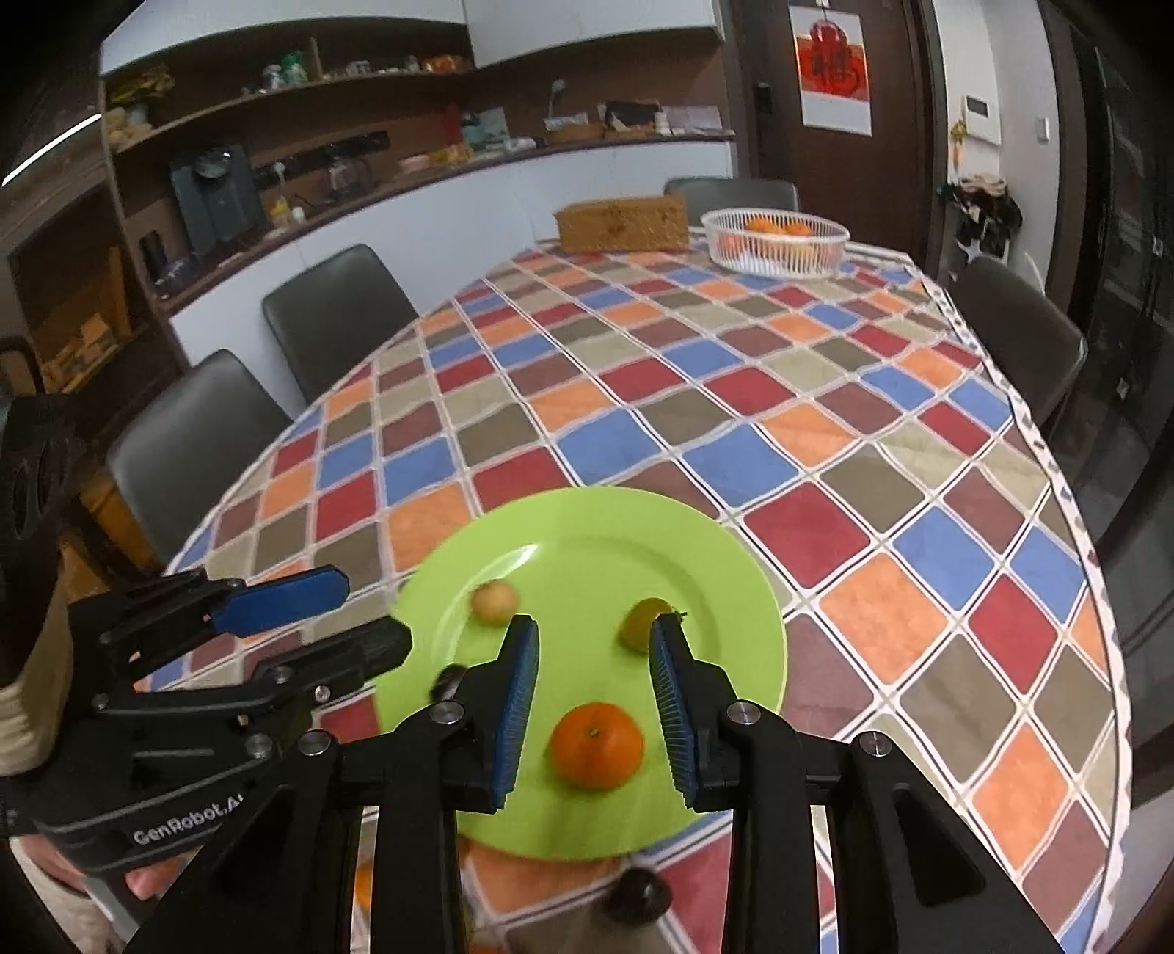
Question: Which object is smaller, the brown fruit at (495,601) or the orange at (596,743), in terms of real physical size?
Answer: the brown fruit

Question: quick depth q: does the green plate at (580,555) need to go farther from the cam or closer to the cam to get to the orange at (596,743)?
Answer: closer

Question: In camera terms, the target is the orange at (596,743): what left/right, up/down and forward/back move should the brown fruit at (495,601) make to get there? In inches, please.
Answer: right: 2.2 inches; down: 1.8 inches; back: 2.8 inches

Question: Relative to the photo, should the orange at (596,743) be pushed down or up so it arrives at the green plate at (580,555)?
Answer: up

